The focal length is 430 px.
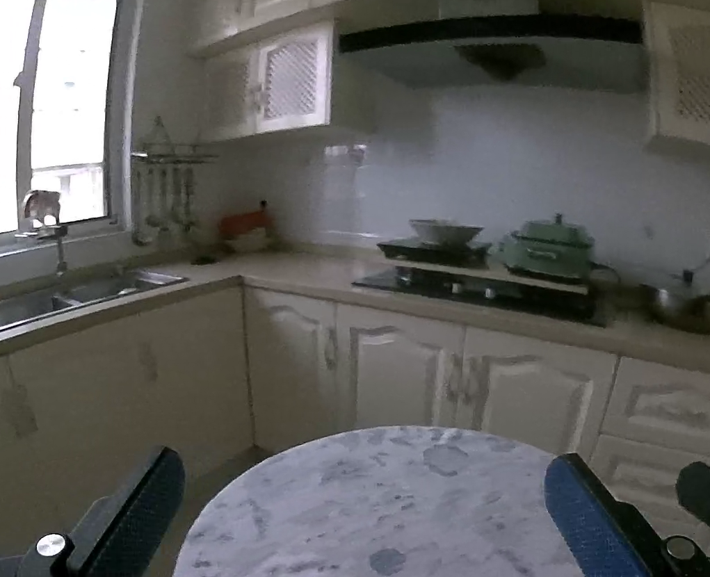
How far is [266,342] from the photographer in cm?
166.0

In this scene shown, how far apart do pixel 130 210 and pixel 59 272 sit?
45.6 centimetres

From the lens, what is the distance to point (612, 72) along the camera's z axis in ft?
3.980

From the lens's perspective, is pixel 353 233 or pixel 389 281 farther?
pixel 353 233

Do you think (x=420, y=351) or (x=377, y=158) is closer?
(x=420, y=351)

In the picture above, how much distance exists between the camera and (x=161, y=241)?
1.904 meters

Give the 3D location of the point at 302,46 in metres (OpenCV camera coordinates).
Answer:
(-0.226, -1.024, 1.683)

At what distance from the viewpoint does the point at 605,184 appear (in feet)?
4.764

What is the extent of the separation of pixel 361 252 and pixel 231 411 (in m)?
0.866

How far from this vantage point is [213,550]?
384mm

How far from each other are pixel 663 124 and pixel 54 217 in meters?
2.092

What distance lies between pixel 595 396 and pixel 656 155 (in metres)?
0.951

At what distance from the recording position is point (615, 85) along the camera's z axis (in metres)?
1.308

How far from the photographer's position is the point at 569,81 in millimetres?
1403

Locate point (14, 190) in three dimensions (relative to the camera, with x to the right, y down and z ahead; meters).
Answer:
(-1.363, -0.436, 1.387)

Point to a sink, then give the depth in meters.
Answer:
[62,299], 1.242 meters

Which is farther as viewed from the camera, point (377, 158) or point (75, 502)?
point (377, 158)

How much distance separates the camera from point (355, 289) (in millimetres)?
1415
